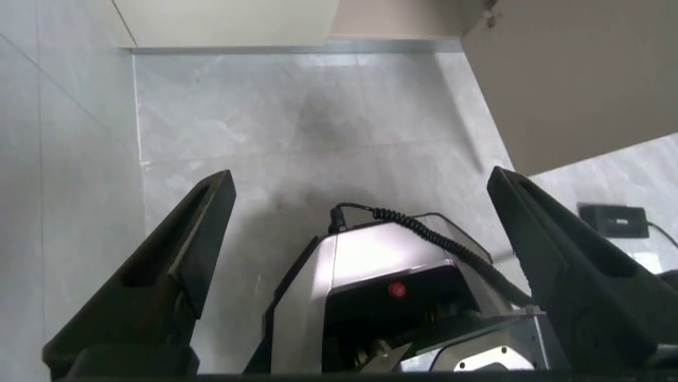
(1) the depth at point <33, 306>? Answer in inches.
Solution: 14in
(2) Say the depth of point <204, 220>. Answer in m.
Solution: 0.15m
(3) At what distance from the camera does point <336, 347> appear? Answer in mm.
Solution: 593mm
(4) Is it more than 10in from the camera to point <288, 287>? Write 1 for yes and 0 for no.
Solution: 1
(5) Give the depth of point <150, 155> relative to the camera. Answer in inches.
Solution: 32in
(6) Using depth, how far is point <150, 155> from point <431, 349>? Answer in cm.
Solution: 73cm
